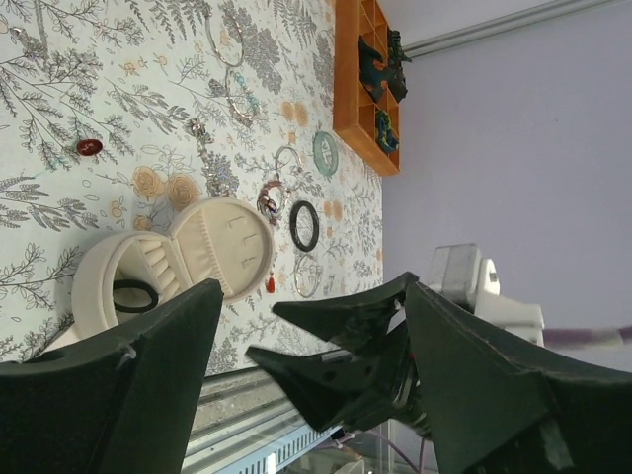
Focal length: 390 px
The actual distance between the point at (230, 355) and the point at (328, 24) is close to 61.6 cm.
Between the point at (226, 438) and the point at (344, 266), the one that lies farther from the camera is the point at (344, 266).
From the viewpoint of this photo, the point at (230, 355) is 42.6 cm away.
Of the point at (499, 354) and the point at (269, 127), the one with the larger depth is the point at (269, 127).
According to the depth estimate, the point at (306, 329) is 32.2 cm from the camera.
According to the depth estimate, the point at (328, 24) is 71.2 cm from the camera.
